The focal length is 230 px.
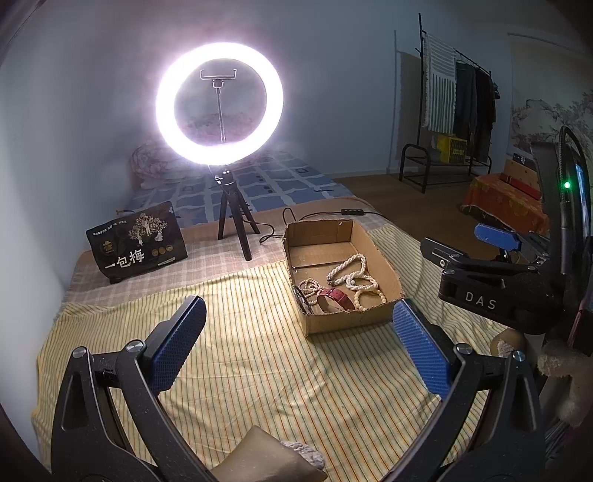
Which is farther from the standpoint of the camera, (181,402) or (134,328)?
(134,328)

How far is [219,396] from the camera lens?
23.9cm

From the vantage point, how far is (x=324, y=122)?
172.0 centimetres

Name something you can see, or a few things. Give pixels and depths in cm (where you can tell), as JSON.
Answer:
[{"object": "tripod", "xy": [239, 222], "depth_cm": 49.9}, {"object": "white bead necklace", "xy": [351, 273]}, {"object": "red watch strap", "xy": [335, 299], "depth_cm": 32.0}, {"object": "shallow cardboard box", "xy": [351, 321], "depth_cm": 31.3}, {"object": "black snack bag", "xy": [137, 241], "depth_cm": 42.8}]

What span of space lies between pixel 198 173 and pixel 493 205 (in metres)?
1.902

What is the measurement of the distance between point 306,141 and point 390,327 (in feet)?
5.547

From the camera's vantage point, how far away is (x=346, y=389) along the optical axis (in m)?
0.251

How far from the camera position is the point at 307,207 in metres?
0.725

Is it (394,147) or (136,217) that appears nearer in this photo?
(136,217)

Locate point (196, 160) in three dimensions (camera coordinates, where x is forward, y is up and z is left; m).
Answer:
(0.411, 0.147, 0.203)

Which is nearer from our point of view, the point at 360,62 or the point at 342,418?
the point at 342,418

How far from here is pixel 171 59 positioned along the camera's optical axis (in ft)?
3.139

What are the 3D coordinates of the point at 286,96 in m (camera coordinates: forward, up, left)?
(1.507, 1.045, 0.083)

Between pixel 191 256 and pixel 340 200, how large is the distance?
51.0 cm

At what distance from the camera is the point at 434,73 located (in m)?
1.323

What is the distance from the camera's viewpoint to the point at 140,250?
0.435m

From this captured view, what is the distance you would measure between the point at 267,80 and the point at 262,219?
39.1 cm

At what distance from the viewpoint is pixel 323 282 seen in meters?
0.429
